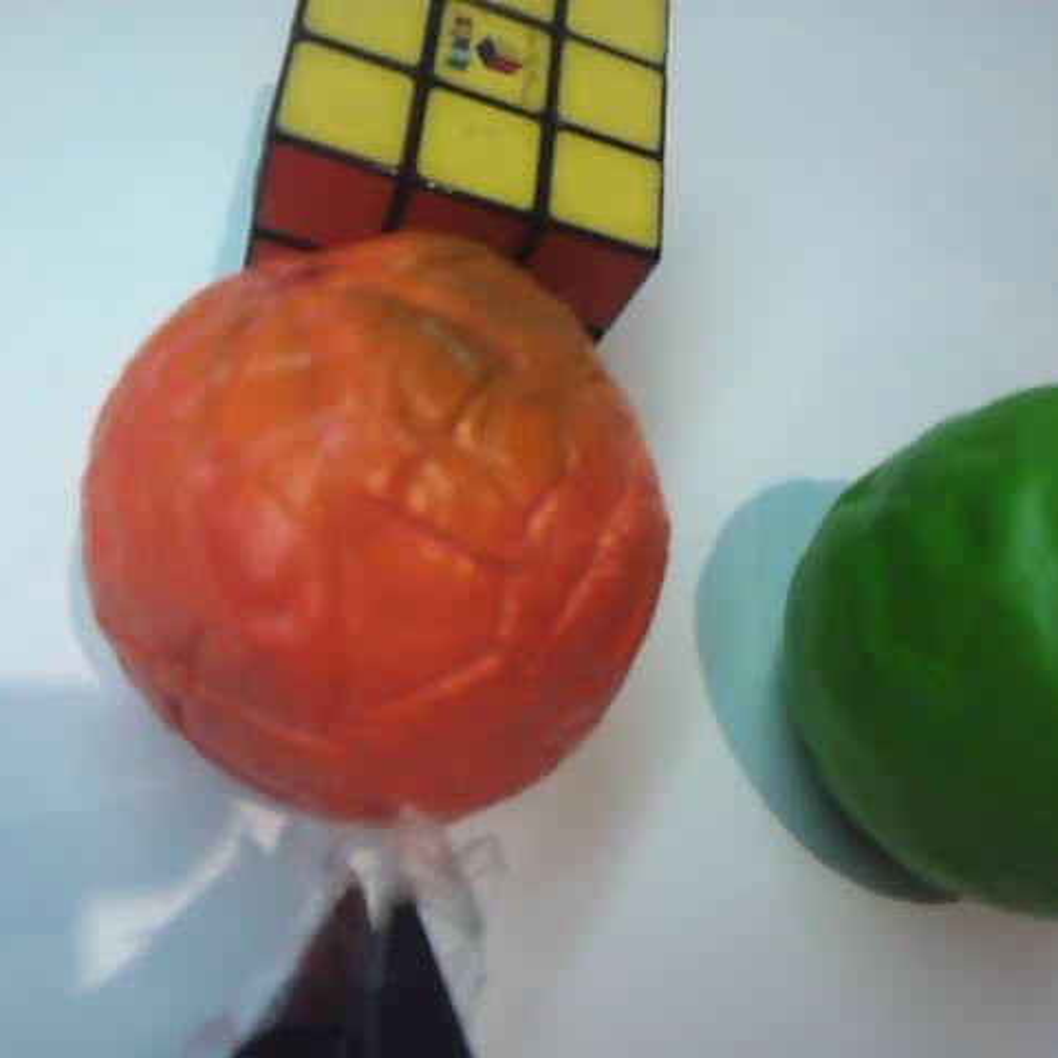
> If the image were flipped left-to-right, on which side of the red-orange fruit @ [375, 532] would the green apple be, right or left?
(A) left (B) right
A
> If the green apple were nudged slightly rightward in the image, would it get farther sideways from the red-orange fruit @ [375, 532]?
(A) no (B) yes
B
